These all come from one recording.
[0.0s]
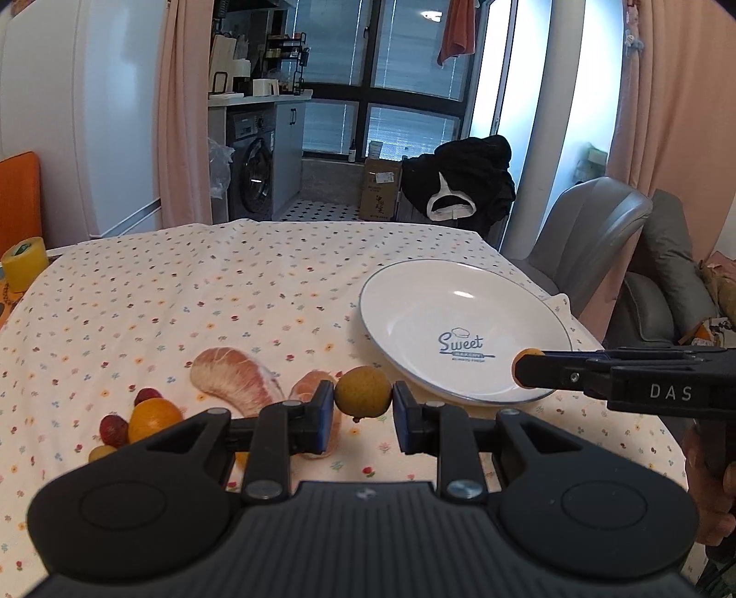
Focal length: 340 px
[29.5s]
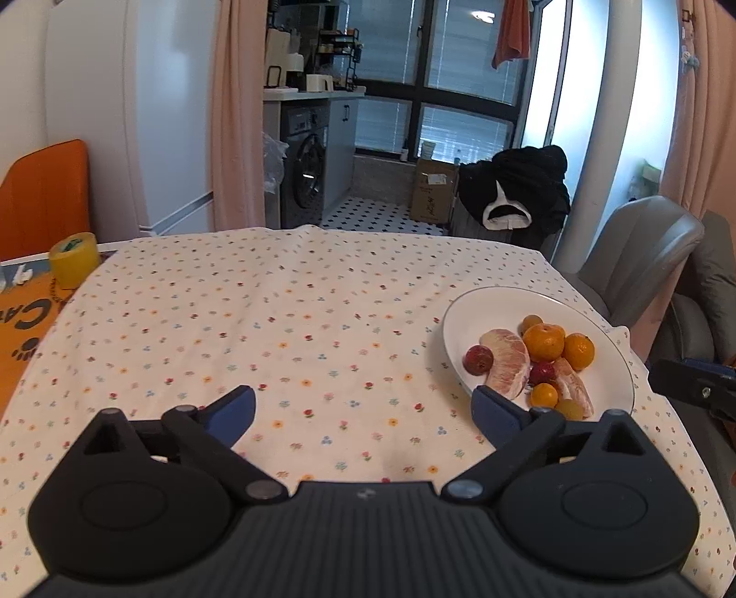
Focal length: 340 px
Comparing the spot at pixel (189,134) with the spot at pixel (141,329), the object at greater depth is the spot at pixel (189,134).
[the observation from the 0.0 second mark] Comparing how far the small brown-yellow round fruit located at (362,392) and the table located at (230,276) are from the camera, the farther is the table.
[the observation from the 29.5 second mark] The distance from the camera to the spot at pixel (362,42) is two thousand two hundred ten millimetres.
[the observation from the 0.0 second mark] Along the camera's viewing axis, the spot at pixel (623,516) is forty millimetres out.
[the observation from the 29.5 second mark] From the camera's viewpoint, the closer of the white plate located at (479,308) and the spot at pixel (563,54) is the white plate located at (479,308).
